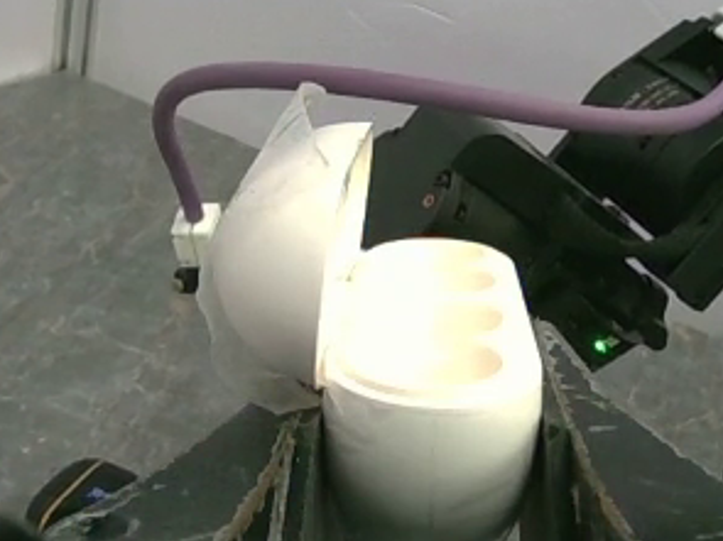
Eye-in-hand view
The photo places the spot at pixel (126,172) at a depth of 812 millimetres.
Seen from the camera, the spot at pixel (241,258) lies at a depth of 122 millimetres.
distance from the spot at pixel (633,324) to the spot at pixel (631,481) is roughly 253 millimetres
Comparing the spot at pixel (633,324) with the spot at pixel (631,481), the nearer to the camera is the spot at pixel (631,481).
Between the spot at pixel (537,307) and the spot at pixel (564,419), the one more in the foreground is the spot at pixel (564,419).
